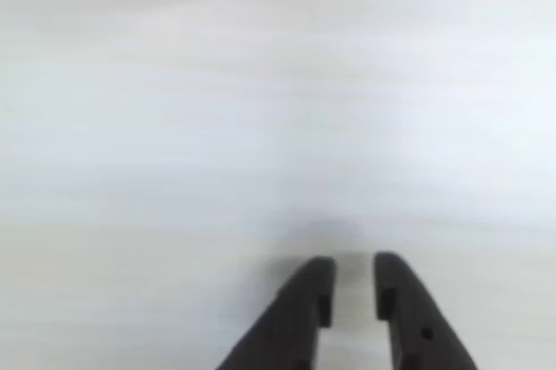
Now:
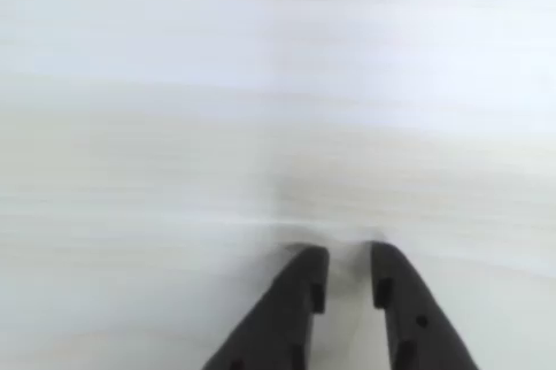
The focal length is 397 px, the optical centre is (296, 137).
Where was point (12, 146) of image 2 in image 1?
[45, 243]
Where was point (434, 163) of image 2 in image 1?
[440, 262]
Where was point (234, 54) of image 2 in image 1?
[251, 158]
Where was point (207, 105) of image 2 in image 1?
[225, 204]
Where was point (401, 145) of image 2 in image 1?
[407, 243]
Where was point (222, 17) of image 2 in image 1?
[241, 125]
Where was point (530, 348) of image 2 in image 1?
out of view
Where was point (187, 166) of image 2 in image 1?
[206, 262]
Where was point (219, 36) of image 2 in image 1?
[238, 142]
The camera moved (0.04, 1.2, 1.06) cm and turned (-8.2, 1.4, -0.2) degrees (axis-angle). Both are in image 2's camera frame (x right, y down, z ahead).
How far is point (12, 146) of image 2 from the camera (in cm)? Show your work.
Match in image 1: (45, 243)
Lens distortion: small
Without the rotation = (45, 243) rotated by (8.2, -1.4, 0.2) degrees = (38, 184)
Parallax in y = 184 - 146 = 38 px
Pixels from centre = 184 - 137 = 47 px
Depth = (focal length · move down - pixels from centre · move ahead) / parallax = (397 · 1.2 - 47 · 1.06) / 38 = (476.4 - 49.82) / 38 = 426.58 / 38 = 11.2 cm
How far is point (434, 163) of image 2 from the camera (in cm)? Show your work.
Match in image 1: (440, 262)
Lens distortion: small
Without the rotation = (440, 262) rotated by (8.2, -1.4, 0.2) degrees = (424, 202)
Parallax in y = 202 - 163 = 39 px
Pixels from centre = 202 - 137 = 65 px
Depth = (focal length · move down - pixels from centre · move ahead) / parallax = (397 · 1.2 - 65 · 1.06) / 39 = (476.4 - 68.9) / 39 = 407.5 / 39 = 10.4 cm
